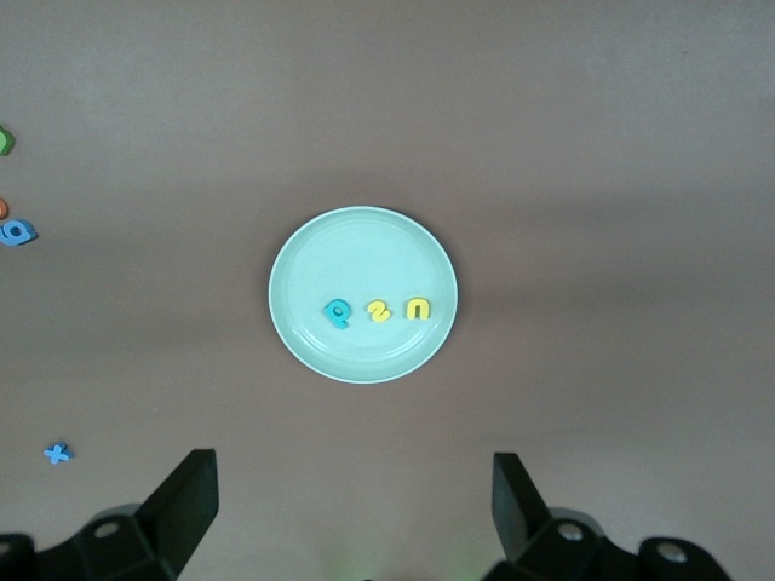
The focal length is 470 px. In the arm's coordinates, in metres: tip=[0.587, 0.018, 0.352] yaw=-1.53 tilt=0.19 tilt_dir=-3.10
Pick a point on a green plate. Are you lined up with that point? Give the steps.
Green plate: at (365, 248)
Going straight down, the gripper lands at: (375, 250)
Error right in the image ≈ -0.012 m
Error up in the image ≈ 0.001 m
Image right, in the arm's axes = (cos(yaw), sin(yaw)) = (cos(-1.53), sin(-1.53)) = (0.041, -0.999)
Image up, in the arm's axes = (-sin(yaw), cos(yaw)) = (0.999, 0.041)
Move = error right × image right + error up × image up = -0.012 × (0.041, -0.999) + 0.001 × (0.999, 0.041) = (0.001, 0.012) m
Target = tip + move = (0.587, 0.018) + (0.001, 0.012) = (0.588, 0.030) m
Distance to move = √(0.001² + 0.012²) = 0.012 m
Lined up (within 0.02 m)? 0.012 < 0.02, so yes
